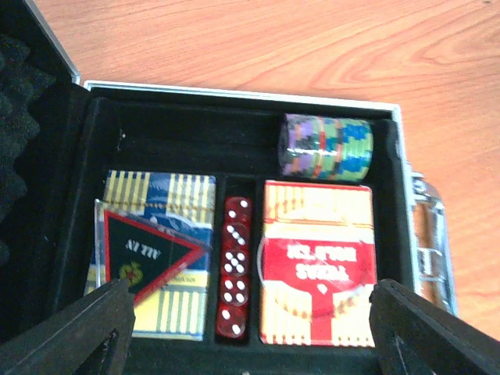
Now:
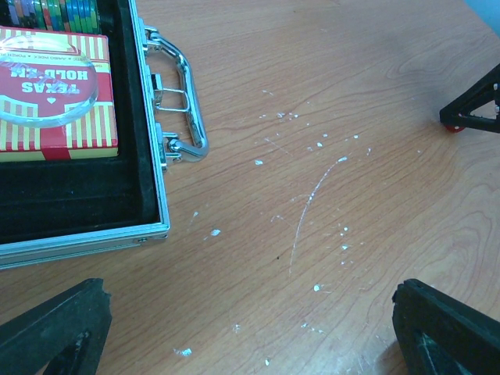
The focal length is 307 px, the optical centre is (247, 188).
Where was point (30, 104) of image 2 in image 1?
[304, 293]
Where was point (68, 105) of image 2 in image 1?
[336, 295]
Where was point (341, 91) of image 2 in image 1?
out of view
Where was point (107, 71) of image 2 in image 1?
[371, 241]
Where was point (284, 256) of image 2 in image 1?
out of view
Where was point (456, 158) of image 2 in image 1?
out of view
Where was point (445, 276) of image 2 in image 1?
out of view
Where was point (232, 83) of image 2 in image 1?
[486, 226]
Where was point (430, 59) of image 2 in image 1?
out of view
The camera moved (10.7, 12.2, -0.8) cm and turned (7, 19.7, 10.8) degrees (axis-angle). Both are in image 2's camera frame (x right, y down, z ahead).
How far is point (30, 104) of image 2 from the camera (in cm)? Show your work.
Match in image 1: (304, 293)
Lens distortion: small
Corrected for the turn = (304, 293) rotated by (-7, -19.7, -10.8) degrees = (221, 332)
Disparity in y = 332 - 104 = 228 px
Pixels from centre = 332 - 188 = 144 px
Depth = (focal length * move down - pixels from centre * move ahead) / disparity = (307 * 12.2 - 144 * (-0.8)) / 228 = (3745.4 - (-115.2)) / 228 = 3860.6 / 228 = 16.9 cm
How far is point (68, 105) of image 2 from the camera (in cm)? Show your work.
Match in image 1: (336, 295)
Lens distortion: small
Corrected for the turn = (336, 295) rotated by (-7, -19.7, -10.8) degrees = (252, 324)
Disparity in y = 324 - 105 = 219 px
Pixels from centre = 324 - 188 = 136 px
Depth = (focal length * move down - pixels from centre * move ahead) / disparity = (307 * 12.2 - 136 * (-0.8)) / 219 = (3745.4 - (-108.8)) / 219 = 3854.2 / 219 = 17.6 cm
